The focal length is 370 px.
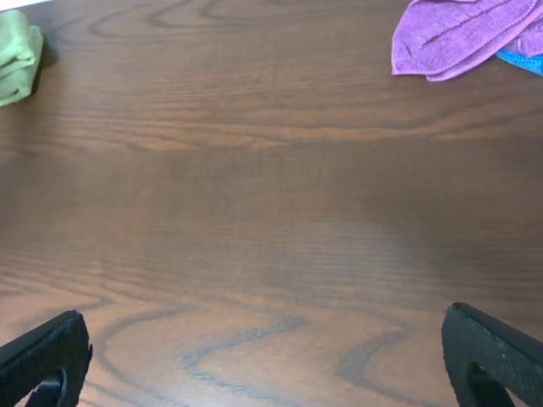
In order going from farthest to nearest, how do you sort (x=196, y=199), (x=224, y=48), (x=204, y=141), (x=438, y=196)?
(x=224, y=48) > (x=204, y=141) > (x=196, y=199) > (x=438, y=196)

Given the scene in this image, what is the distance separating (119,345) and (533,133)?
0.428 metres

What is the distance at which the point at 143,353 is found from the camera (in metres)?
0.333

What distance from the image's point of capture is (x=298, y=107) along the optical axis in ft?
1.353

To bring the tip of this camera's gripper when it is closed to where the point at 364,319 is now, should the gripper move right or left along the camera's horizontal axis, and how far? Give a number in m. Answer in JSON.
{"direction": "right", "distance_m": 0.080}

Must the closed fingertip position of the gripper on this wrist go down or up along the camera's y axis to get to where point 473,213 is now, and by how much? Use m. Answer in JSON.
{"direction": "up", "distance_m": 0.026}

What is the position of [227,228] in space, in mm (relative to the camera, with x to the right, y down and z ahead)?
(-44, 25, 368)

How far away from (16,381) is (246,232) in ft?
0.959

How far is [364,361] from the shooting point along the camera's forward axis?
11.38 inches

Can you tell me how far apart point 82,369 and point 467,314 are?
0.315 ft

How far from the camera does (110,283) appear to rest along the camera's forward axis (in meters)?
0.372

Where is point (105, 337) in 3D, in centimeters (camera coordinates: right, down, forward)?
(-16.1, 13.0, 34.8)

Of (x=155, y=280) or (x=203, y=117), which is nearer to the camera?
(x=155, y=280)

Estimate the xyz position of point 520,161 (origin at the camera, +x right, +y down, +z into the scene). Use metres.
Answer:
(0.219, -0.037, 0.329)

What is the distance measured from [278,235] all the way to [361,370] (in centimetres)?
13.4

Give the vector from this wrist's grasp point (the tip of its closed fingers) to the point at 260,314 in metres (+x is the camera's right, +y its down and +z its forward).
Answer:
(-0.006, 0.064, 0.228)

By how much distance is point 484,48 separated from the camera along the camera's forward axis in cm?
36.5

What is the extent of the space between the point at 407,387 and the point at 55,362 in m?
0.264

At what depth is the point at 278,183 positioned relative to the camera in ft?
1.235

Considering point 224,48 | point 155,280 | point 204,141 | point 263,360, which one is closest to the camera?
point 263,360

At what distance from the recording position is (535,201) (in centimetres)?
31.1

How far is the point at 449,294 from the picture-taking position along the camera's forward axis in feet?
0.971

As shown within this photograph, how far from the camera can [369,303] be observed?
1.007ft

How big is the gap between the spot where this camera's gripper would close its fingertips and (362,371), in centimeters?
22.7

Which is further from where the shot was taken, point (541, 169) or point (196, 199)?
point (196, 199)

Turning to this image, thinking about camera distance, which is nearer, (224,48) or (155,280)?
(155,280)

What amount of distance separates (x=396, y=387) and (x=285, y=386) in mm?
84
